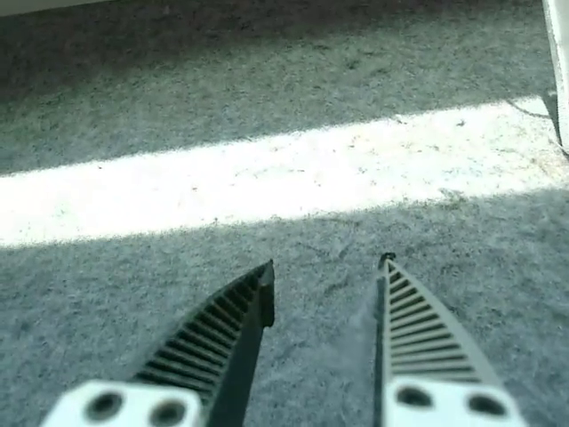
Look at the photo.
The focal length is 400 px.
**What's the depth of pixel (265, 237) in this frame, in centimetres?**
24.7 centimetres.

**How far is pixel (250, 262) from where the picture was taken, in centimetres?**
23.9 centimetres.

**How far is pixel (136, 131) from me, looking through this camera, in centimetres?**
29.9 centimetres.

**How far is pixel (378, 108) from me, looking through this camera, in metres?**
0.292 metres.

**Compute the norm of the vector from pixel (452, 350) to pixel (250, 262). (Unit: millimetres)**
164 millimetres.

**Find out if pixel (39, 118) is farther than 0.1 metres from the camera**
Yes.

